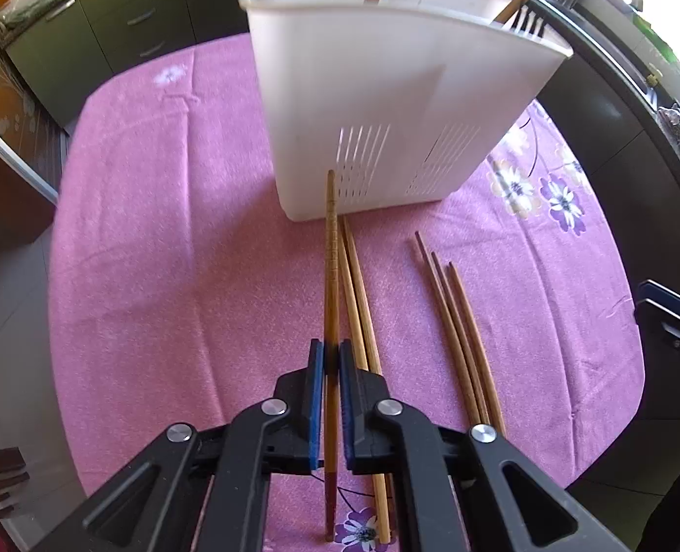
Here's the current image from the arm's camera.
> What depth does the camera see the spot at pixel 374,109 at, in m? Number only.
0.111
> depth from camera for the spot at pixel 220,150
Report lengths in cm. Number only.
22.2
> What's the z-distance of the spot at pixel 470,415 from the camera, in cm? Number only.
18.3
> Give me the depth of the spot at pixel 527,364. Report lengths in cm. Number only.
19.9
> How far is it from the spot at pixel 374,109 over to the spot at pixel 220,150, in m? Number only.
0.162
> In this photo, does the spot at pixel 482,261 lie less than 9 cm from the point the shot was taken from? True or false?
false
